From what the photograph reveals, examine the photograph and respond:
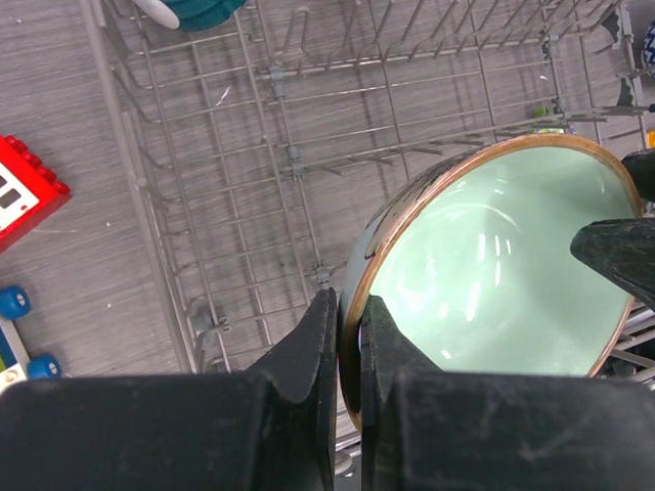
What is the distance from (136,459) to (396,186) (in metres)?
0.454

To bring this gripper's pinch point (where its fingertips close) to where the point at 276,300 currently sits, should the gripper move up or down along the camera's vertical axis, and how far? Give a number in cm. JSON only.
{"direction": "down", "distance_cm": 3.5}

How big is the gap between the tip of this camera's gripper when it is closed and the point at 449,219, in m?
0.050

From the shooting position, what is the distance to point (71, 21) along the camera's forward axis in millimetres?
403

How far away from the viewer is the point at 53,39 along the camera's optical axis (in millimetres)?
400

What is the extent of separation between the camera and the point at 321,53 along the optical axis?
452mm

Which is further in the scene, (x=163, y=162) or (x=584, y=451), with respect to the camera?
(x=163, y=162)

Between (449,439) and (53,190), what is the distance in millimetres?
417

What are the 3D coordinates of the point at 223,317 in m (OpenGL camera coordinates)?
(-0.099, -0.069, -0.430)

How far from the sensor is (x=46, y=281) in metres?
0.399

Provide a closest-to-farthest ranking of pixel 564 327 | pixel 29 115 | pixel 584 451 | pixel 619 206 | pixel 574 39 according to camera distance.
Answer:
pixel 584 451 < pixel 619 206 < pixel 564 327 < pixel 29 115 < pixel 574 39

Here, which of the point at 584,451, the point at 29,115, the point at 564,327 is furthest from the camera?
the point at 29,115

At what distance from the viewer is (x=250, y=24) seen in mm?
436

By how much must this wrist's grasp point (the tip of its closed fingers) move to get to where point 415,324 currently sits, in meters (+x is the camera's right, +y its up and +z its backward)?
(0.028, -0.012, -0.023)

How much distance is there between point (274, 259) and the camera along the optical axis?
0.441 m

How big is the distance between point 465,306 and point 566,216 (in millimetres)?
52

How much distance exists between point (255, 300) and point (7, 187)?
0.221 metres

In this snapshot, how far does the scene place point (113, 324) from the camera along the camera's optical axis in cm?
41.0

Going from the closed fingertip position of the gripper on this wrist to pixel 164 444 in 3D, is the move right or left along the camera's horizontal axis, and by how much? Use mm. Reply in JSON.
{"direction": "left", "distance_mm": 18}

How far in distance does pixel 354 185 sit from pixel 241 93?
0.469 ft

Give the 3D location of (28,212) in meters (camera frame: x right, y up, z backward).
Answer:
(-0.239, 0.027, -0.367)

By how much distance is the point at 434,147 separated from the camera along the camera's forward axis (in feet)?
1.567

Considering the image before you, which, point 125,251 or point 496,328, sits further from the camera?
point 125,251

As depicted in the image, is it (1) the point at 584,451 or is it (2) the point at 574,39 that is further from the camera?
(2) the point at 574,39

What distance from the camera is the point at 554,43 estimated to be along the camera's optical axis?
1.668ft

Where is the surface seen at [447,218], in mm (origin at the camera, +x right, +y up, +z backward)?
(45, 10, -162)

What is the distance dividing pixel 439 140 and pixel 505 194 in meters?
0.341
